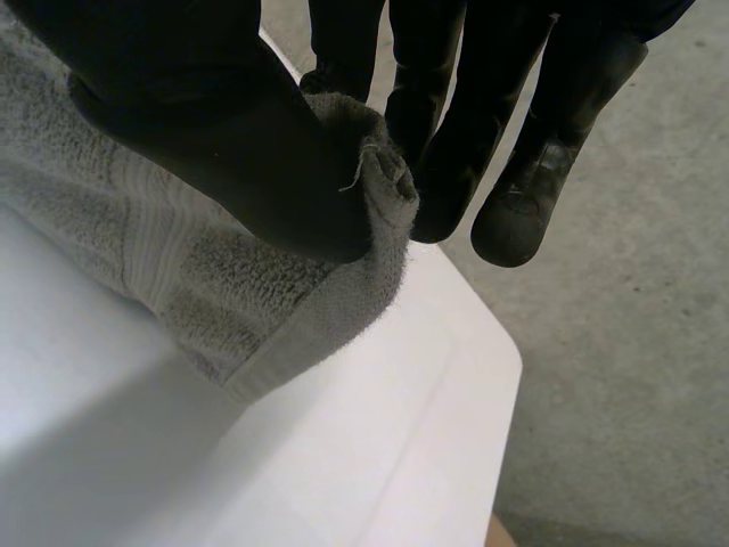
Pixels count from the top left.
<question>Give me the depth of the spot at (449, 324).
[1] 14.4 centimetres [2] 6.8 centimetres [3] 65.0 centimetres [4] 30.6 centimetres</question>
<answer>3</answer>
<question>Give me the depth of the spot at (617, 233).
[1] 67.0 centimetres [2] 40.5 centimetres</question>
<answer>1</answer>
<question>Give me the depth of the spot at (725, 344).
[1] 65.9 centimetres [2] 96.8 centimetres</question>
<answer>1</answer>
